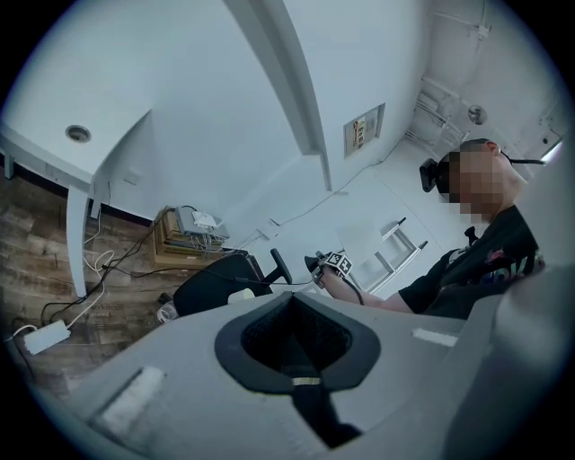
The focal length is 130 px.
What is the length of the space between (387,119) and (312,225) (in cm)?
147.5

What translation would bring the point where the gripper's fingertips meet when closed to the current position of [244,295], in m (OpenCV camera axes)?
(-0.187, 0.219, 0.386)

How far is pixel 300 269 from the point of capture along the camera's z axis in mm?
1565

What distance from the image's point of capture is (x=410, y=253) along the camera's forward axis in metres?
1.189

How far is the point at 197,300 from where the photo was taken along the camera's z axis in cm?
37.7

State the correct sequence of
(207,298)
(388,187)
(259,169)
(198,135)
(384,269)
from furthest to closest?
1. (388,187)
2. (384,269)
3. (259,169)
4. (198,135)
5. (207,298)

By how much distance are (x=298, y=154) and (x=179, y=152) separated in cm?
87.2

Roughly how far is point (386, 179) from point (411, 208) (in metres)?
0.496

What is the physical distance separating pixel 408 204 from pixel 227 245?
2250 mm

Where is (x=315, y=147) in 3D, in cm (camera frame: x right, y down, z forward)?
(22.8, -69.7, 108.4)

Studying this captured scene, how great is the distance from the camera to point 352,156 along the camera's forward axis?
4.120 ft

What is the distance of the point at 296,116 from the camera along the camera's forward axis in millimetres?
774

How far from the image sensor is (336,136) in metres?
0.914

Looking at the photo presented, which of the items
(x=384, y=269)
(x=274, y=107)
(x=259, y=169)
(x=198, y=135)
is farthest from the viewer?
(x=384, y=269)

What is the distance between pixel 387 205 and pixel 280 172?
134.2 cm

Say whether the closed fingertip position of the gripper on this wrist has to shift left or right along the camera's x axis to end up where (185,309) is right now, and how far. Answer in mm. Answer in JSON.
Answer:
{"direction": "left", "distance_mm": 333}

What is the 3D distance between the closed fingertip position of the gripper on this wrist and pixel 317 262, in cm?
52.5

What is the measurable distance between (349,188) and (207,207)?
1.583 metres

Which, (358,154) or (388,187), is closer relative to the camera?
(358,154)

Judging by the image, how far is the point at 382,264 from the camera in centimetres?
129.1

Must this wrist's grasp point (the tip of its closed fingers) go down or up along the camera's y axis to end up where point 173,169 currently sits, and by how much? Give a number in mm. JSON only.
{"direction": "up", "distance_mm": 397}

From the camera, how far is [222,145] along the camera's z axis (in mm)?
699

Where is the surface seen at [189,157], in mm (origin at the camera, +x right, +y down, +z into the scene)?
(-585, -405, 635)

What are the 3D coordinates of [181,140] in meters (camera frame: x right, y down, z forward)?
(-0.576, -0.464, 0.540)

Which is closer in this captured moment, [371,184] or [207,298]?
[207,298]

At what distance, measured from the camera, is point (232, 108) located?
21.88 inches

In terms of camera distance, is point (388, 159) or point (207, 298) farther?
point (388, 159)
